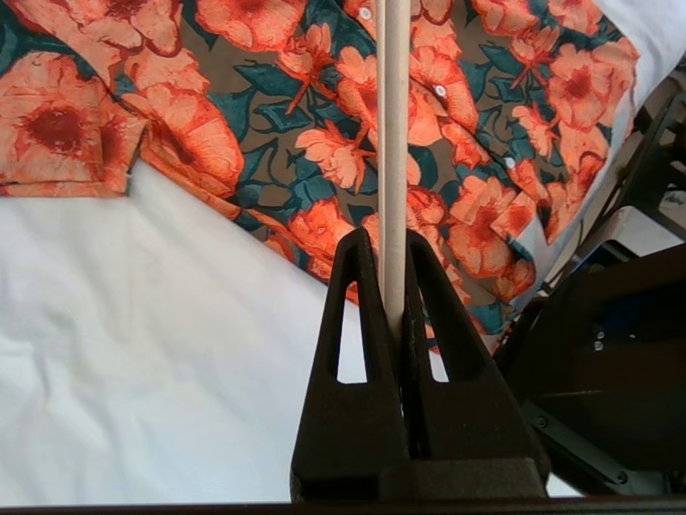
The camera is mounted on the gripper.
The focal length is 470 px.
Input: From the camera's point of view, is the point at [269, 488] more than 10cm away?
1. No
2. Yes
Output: 2.
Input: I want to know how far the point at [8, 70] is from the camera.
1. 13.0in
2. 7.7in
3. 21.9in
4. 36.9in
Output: 1.
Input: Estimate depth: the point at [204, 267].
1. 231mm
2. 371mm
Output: 2.
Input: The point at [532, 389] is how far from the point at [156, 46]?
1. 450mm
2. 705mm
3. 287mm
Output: 1.
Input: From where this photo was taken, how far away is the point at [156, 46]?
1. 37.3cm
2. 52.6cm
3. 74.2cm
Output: 1.
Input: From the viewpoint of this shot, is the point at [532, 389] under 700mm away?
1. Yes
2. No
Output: 1.
